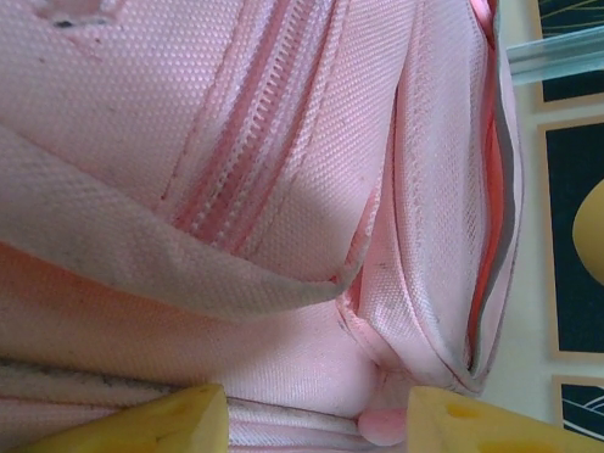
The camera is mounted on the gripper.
**In which direction and by how much should the end effector translate sideways to align with the bag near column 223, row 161? I need it in mm. A rough figure will do.**
Left: 17 mm

**vertical distance from gripper axis to the bag (gripper frame)? I need it in mm. A rough figure will do.**
Up: 45 mm

**how far do the fingers have to go forward to get to the bag
I need it in mm. A rough figure will do.**
15 mm

